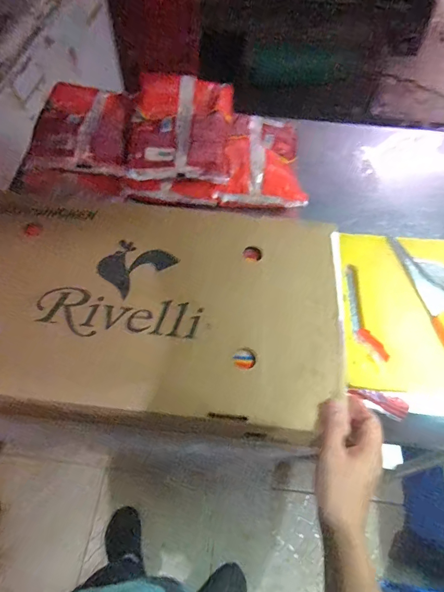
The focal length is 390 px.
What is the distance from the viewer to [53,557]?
135.4 cm

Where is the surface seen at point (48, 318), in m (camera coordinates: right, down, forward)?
(-0.227, 0.029, 0.508)

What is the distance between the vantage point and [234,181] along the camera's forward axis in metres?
0.76

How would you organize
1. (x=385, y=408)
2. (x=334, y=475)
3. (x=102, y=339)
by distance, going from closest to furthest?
(x=334, y=475), (x=102, y=339), (x=385, y=408)

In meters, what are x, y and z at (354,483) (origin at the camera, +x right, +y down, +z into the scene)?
(0.140, 0.198, 0.410)

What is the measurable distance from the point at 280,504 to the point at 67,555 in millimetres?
771

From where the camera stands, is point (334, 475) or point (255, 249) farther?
point (255, 249)

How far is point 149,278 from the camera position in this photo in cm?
54.6

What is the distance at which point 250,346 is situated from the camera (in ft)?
1.66

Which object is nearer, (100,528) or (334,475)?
(334,475)

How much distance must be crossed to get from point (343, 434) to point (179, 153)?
527mm

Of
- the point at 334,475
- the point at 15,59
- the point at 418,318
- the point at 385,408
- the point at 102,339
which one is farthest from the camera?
the point at 15,59

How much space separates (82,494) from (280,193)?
131.7 cm

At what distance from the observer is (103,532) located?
4.262ft

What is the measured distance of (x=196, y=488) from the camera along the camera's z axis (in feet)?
4.41

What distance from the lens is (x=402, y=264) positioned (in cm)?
71.1

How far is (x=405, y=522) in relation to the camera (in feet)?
4.23

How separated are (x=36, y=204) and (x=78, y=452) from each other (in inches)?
45.25

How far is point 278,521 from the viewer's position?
131.6 cm

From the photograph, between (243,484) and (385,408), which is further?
(243,484)

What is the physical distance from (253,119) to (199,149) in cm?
24.5

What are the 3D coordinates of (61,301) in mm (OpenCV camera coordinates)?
(-214, 7, 518)

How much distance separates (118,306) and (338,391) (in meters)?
0.30
